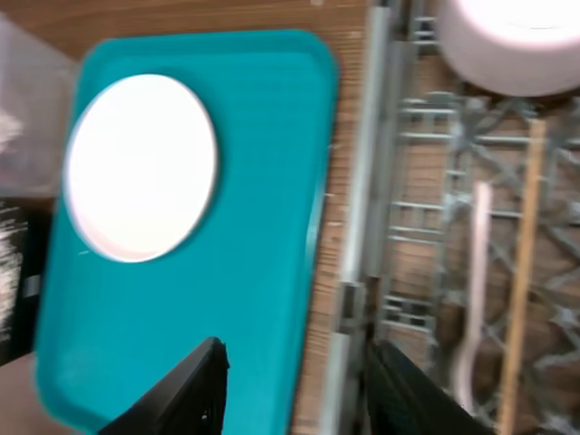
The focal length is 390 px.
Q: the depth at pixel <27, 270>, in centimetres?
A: 43.2
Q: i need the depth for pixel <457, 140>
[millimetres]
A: 279
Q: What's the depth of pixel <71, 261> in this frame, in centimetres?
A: 44.2
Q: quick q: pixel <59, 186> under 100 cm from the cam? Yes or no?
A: yes
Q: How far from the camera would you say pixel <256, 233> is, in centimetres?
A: 35.5
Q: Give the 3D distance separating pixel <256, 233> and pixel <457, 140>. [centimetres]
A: 18.2
